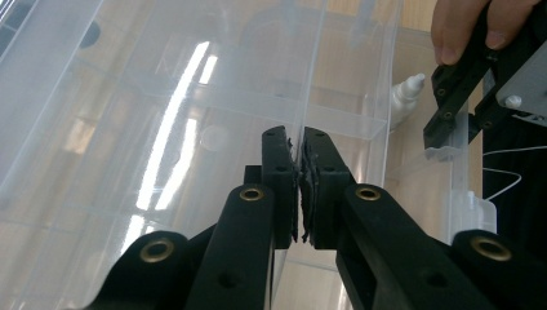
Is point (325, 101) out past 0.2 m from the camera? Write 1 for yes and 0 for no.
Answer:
1
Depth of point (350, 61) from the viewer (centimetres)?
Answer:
34.2 cm
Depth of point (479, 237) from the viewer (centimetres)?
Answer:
6.2 cm
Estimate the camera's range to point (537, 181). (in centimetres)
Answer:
30.0 cm
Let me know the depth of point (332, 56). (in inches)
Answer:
13.6 in
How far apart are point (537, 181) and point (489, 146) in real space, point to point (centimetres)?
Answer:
7.0 cm
